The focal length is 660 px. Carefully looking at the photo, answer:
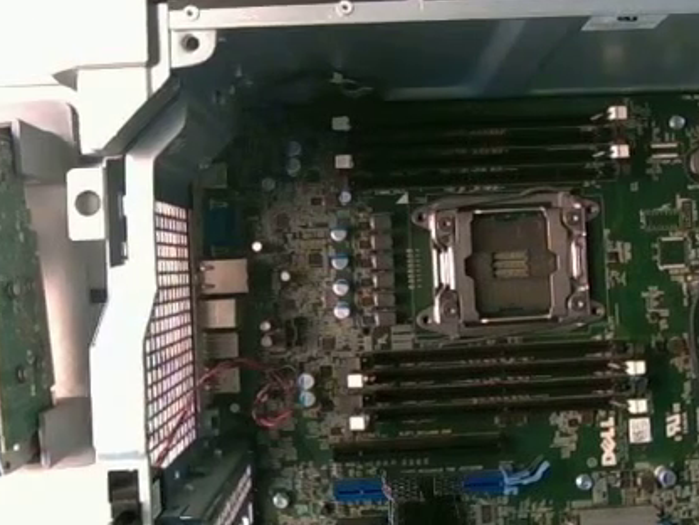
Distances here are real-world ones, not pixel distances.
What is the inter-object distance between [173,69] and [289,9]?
0.043 metres

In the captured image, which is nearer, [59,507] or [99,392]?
[99,392]

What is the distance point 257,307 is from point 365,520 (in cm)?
12.9

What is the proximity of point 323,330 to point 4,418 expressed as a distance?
15.5 cm

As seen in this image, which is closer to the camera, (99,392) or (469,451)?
(99,392)

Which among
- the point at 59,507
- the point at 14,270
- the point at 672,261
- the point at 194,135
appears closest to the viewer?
the point at 194,135

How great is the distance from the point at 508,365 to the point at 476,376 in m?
0.018

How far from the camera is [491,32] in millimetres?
258

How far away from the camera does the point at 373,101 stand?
35.9 cm

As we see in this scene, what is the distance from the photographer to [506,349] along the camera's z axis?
14.05 inches

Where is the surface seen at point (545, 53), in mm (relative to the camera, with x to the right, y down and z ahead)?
(87, -93, 287)

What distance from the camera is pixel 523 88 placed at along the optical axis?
34.3cm

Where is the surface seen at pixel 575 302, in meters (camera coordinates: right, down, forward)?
(0.123, 0.021, 0.353)

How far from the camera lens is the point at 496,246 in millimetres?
356

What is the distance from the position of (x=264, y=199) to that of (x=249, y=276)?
0.043m

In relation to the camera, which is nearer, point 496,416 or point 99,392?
point 99,392

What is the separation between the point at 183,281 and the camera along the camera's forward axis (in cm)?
32.0

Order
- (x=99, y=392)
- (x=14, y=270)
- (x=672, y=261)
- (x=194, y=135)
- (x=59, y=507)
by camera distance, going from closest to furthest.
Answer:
(x=99, y=392) → (x=194, y=135) → (x=14, y=270) → (x=672, y=261) → (x=59, y=507)

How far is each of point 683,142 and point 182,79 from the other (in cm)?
27.5

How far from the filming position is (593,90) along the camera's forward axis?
1.149 ft

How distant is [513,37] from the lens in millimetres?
266

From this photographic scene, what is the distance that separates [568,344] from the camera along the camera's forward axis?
0.354m

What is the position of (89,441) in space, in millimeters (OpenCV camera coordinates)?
(-143, 99, 377)
